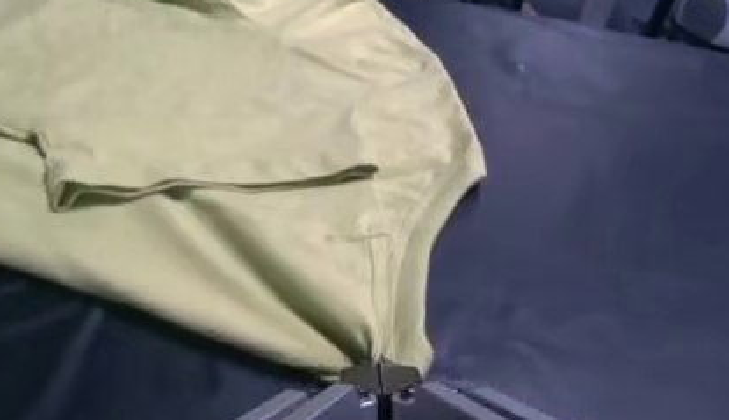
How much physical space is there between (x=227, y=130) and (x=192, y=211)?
0.255 ft

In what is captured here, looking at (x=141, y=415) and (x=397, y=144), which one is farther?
(x=397, y=144)

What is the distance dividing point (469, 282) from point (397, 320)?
1.85 inches

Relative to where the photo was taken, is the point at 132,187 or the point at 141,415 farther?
the point at 132,187

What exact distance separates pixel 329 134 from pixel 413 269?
0.12m

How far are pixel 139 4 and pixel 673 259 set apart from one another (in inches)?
16.91

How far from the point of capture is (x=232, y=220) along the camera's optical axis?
28.7 cm

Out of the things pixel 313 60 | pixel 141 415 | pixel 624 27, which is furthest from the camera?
pixel 624 27

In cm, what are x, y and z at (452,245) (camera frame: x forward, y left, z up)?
(30.1, -4.5, -1.8)

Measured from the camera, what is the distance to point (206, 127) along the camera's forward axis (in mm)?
355

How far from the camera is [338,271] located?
0.879ft

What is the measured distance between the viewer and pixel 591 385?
9.65 inches

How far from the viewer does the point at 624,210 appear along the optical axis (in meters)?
0.33

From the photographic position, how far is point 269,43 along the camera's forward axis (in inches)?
17.39

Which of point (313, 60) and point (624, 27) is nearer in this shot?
point (313, 60)

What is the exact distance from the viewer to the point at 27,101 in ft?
1.18

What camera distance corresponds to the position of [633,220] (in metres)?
0.33

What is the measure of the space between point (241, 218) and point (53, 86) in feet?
0.61

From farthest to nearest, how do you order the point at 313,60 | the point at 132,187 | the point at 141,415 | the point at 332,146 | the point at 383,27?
the point at 383,27
the point at 313,60
the point at 332,146
the point at 132,187
the point at 141,415

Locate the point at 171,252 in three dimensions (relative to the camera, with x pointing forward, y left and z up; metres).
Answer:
(0.275, 0.093, -0.020)

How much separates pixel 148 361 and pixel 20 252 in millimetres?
90

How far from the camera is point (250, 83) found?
1.306 feet

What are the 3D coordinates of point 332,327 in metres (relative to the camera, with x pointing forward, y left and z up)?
(0.263, 0.015, -0.054)
